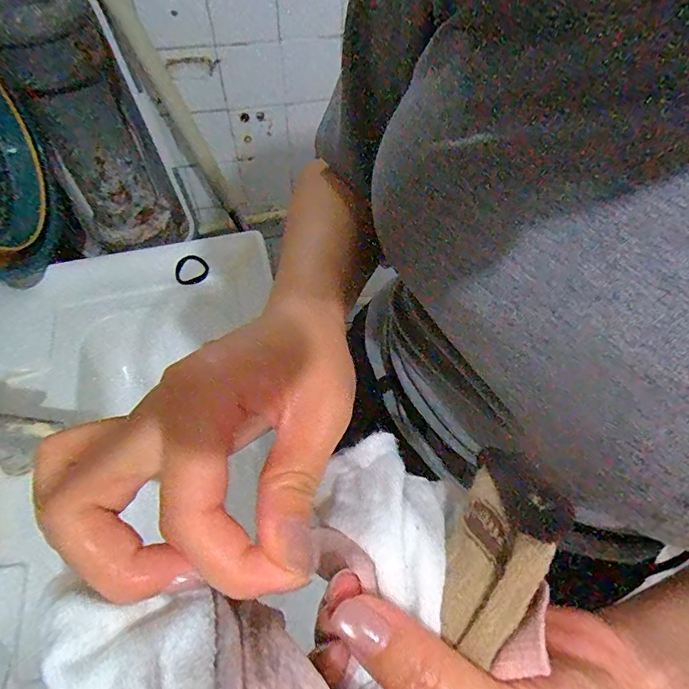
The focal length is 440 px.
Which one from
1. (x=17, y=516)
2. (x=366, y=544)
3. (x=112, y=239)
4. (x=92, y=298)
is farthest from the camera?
(x=112, y=239)

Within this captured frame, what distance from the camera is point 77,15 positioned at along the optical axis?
54.3 centimetres

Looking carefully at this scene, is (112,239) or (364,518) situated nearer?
(364,518)

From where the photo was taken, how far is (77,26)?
1.821 ft

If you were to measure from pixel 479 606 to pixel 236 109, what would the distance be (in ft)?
2.999

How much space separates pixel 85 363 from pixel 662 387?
0.674m

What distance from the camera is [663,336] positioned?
0.463ft

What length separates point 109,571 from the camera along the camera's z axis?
0.385ft

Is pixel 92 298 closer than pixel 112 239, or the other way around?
pixel 92 298

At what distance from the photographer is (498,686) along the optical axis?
0.125 metres

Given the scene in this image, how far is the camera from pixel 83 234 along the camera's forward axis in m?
0.711

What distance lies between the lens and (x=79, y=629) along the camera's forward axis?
0.371 feet

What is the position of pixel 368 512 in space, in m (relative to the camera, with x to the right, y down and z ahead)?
(0.008, 0.059, 0.155)

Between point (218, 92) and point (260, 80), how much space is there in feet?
0.261

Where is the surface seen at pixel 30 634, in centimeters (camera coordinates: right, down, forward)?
(-31.6, 29.1, 44.5)

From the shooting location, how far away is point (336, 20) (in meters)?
0.772

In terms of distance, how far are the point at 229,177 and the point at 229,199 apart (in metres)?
0.047

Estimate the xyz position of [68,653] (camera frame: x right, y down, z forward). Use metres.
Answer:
(-0.068, 0.076, 0.110)

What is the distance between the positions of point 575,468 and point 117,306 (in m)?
0.667

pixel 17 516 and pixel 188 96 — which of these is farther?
pixel 188 96

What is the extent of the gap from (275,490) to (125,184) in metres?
0.722

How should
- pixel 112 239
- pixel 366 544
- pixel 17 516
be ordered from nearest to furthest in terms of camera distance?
1. pixel 366 544
2. pixel 17 516
3. pixel 112 239

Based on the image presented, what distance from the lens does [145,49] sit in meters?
0.692
